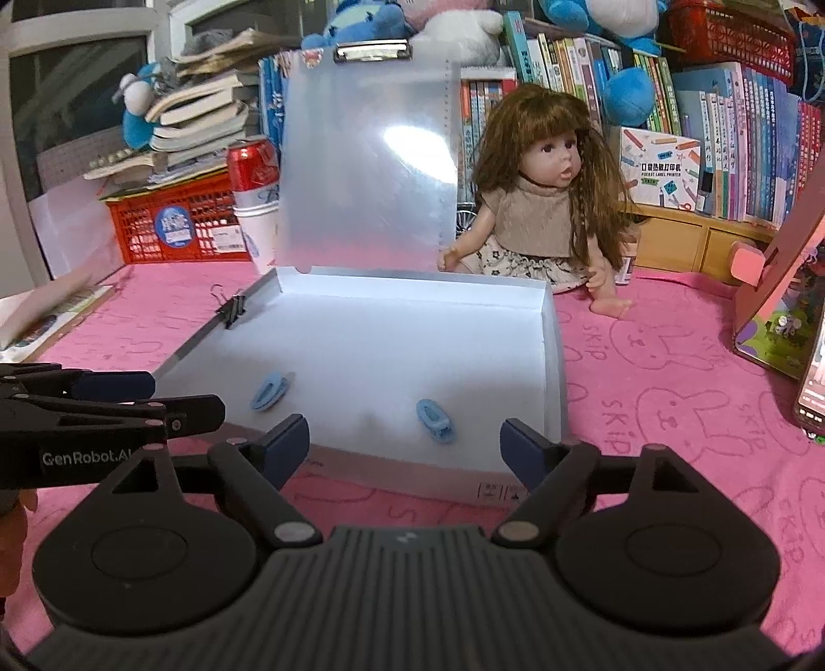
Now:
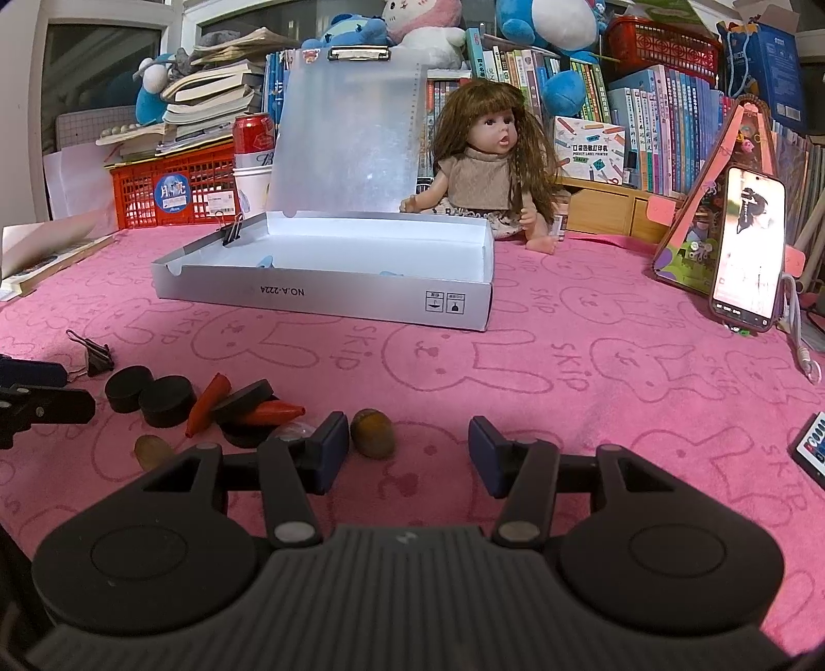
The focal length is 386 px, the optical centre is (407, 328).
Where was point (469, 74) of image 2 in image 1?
[514, 73]
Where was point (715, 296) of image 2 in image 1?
[801, 399]
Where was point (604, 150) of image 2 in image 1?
[676, 170]
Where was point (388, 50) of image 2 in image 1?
[408, 45]
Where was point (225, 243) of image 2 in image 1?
[227, 325]
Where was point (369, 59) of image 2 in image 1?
[385, 58]
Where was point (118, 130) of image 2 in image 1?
[106, 161]
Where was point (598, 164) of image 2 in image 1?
[670, 187]
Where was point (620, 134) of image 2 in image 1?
[695, 151]
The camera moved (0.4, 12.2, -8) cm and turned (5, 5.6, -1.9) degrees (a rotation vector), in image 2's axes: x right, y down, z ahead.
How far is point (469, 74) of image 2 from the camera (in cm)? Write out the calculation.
In image 1: (514, 73)
Lens distortion: too large to triangulate
Estimated depth ≈ 50.2 cm
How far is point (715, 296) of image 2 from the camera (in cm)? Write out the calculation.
In image 1: (801, 399)
Lens distortion: too large to triangulate
Estimated depth ≈ 29.5 cm
